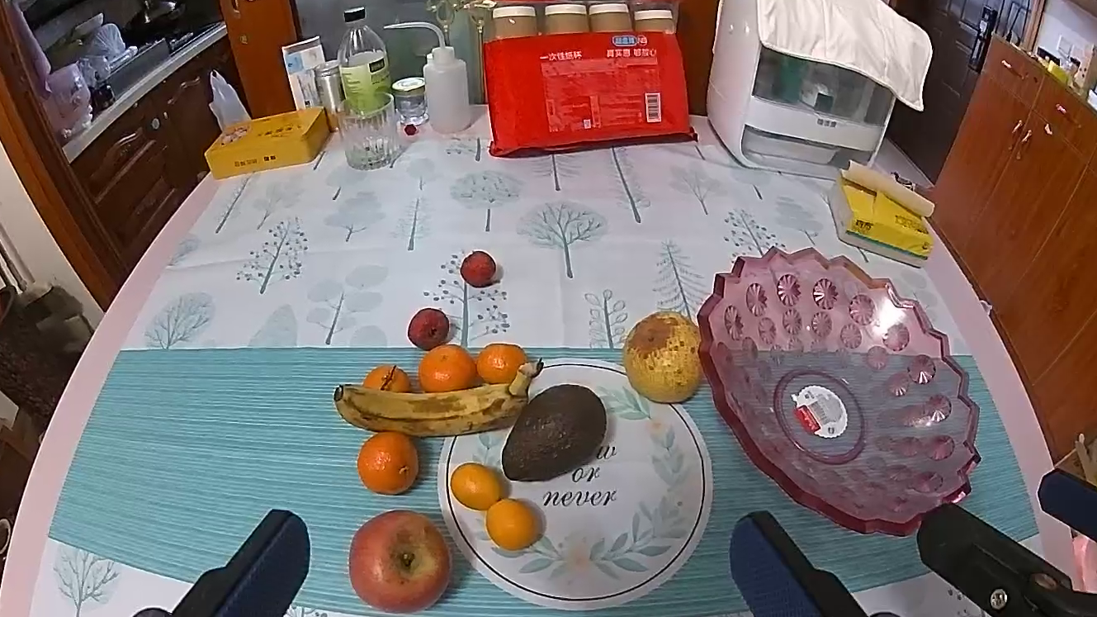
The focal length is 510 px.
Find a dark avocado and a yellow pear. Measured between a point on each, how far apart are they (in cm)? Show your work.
Dark avocado: at (560, 429), depth ≈ 33.6 cm
Yellow pear: at (661, 354), depth ≈ 36.4 cm
Gap across the image ≈ 9.4 cm
Depth gap = 36.4 - 33.6 = 2.8 cm
Straight-line distance = √(gap across the image² + depth gap²) = √(9.4² + 2.8²) = 9.8 cm
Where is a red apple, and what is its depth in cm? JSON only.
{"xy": [399, 560], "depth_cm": 27.8}
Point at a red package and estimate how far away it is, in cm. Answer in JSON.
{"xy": [574, 90], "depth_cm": 57.0}
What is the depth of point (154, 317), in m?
0.48
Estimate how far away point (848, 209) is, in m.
0.51
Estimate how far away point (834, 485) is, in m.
0.33
